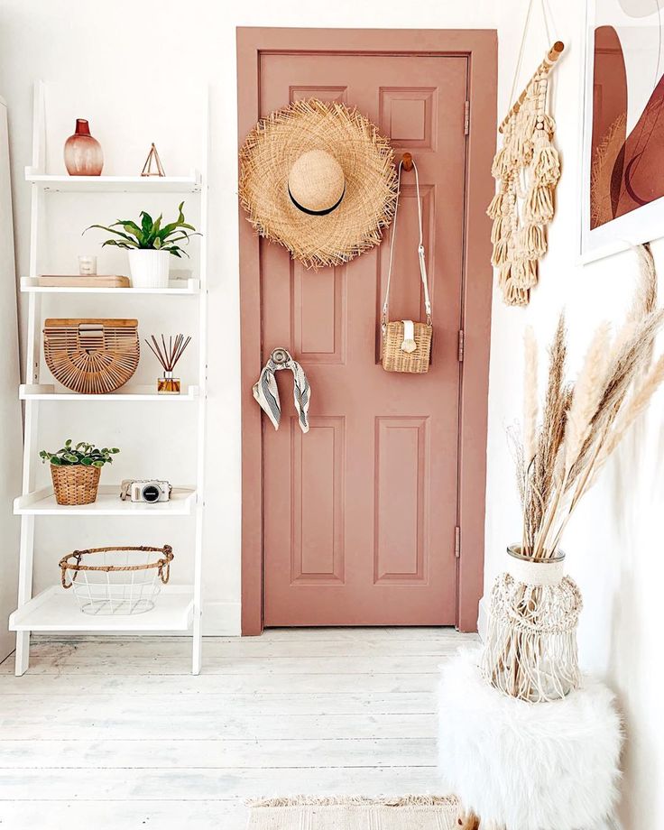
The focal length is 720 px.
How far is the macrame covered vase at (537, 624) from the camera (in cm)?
148.2
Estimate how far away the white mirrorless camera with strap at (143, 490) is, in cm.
253.5
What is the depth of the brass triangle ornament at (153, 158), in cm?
255.9
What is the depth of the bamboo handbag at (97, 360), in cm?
251.4
